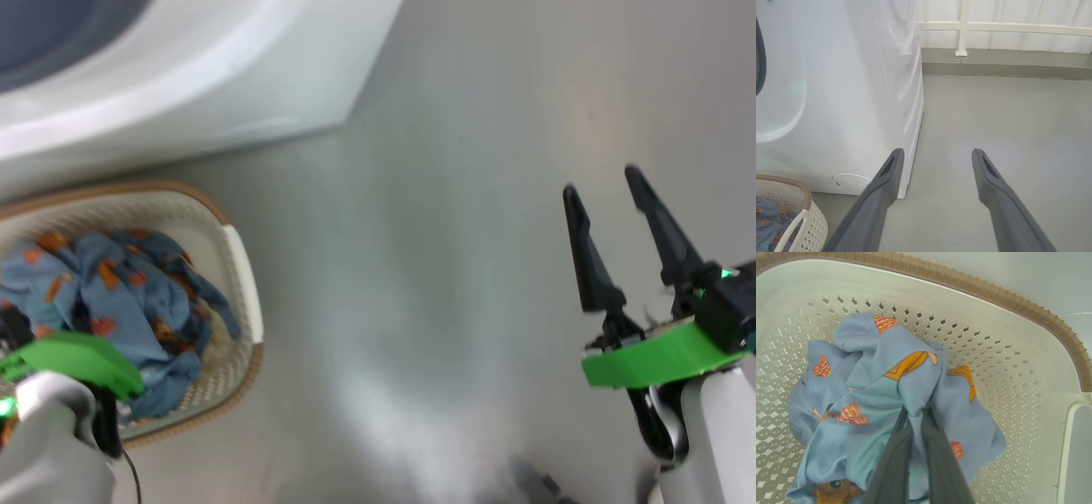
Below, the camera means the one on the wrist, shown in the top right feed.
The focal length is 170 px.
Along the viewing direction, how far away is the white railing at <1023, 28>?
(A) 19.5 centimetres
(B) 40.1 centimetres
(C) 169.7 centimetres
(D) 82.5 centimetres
D
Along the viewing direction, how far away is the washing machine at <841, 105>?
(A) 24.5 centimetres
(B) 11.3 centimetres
A
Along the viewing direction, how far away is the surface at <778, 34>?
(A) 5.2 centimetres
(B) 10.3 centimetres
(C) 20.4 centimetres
C
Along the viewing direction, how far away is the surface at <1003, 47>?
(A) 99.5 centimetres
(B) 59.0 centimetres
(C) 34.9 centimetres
A
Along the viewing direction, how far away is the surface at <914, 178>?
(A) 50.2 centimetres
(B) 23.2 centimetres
A
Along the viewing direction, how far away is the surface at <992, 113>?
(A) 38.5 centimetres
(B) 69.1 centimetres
B
